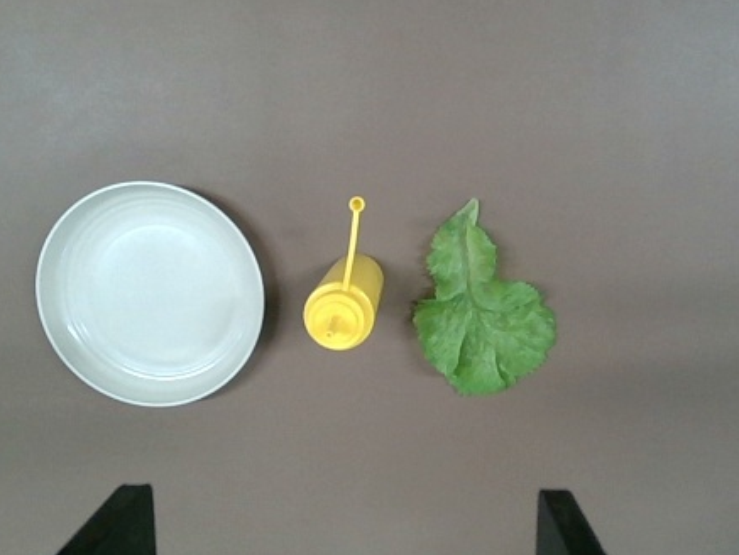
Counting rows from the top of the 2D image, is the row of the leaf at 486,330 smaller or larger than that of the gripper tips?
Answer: smaller
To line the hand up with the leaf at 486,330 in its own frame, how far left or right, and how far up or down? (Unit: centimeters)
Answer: right 9.4, down 4.4
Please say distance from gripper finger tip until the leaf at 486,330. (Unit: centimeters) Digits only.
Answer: 42.0
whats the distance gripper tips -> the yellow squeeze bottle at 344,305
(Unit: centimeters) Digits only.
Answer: 26.9
